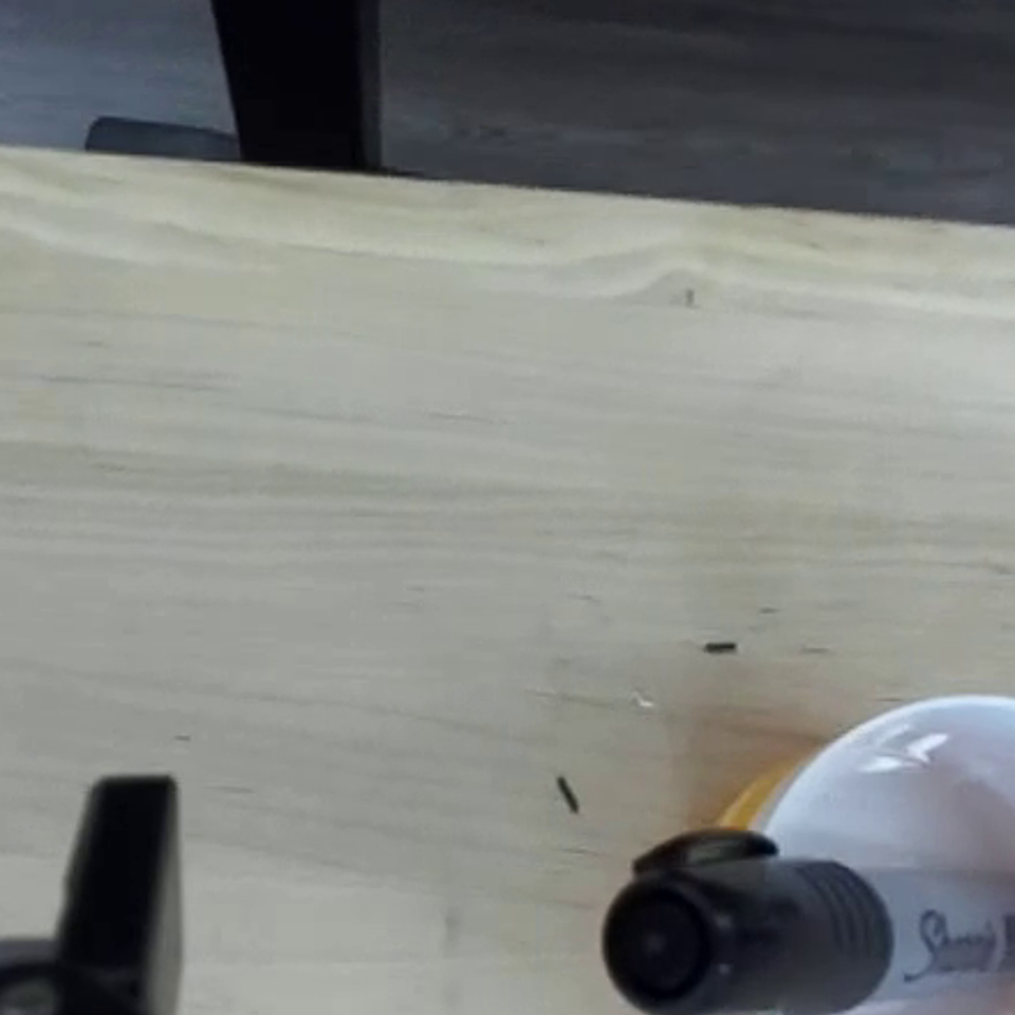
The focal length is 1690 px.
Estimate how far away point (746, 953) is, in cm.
21.1
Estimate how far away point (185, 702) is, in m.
0.349
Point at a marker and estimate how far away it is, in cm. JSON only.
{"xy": [748, 937], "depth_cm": 21.1}
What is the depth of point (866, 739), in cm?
27.6
